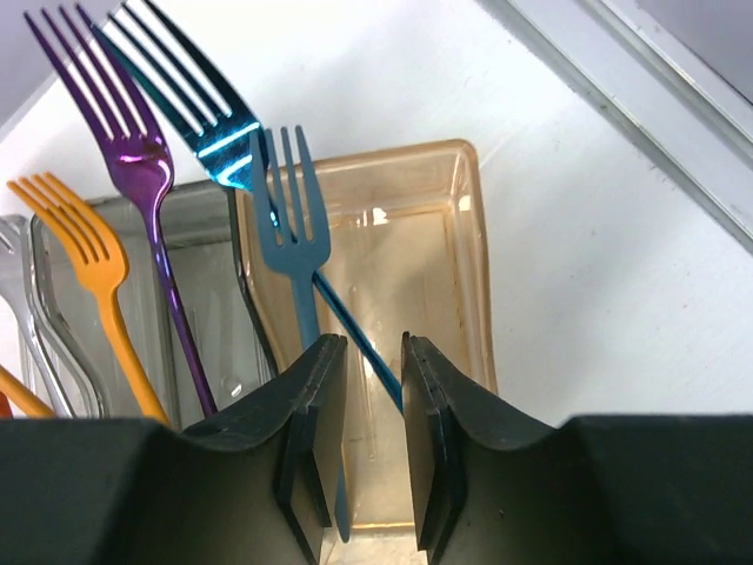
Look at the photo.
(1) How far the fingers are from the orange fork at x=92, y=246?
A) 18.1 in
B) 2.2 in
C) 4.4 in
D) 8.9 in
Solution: C
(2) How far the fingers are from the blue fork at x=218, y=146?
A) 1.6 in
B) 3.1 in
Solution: B
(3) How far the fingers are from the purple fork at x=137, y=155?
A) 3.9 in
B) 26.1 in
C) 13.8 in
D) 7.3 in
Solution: A
